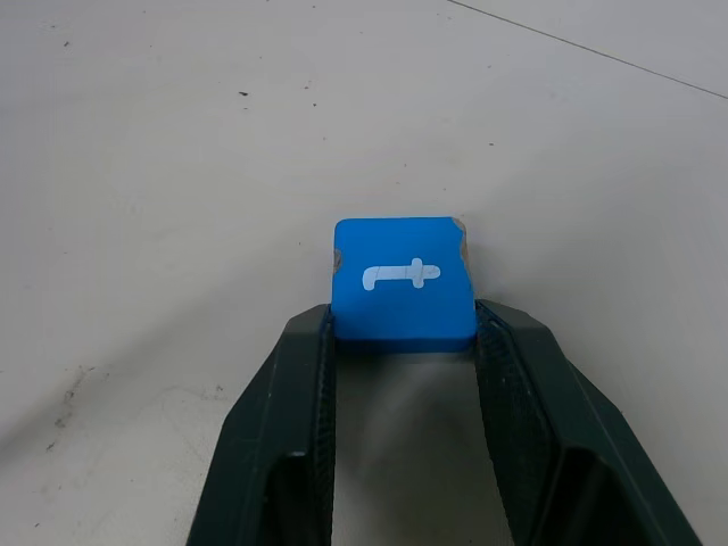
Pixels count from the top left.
The range from the camera to pixel x=180, y=265 is 114mm.
Pixel x=611, y=439 sits 61mm from the camera.
The range from the camera to pixel x=286, y=348 is 74mm.
